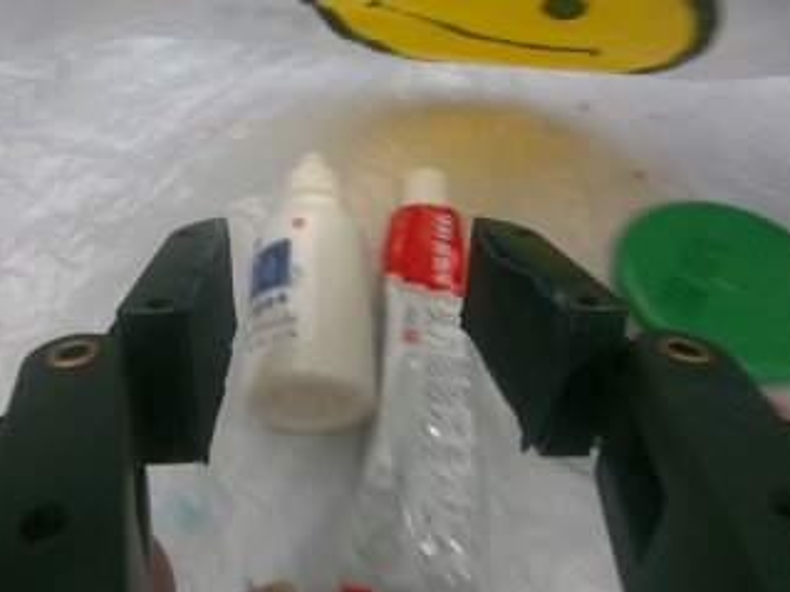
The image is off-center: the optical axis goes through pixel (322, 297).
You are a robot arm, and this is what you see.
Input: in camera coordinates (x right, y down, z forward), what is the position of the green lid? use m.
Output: (0.072, -0.003, 0.096)
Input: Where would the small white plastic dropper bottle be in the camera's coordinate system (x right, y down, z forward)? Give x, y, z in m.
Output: (-0.003, 0.020, 0.123)
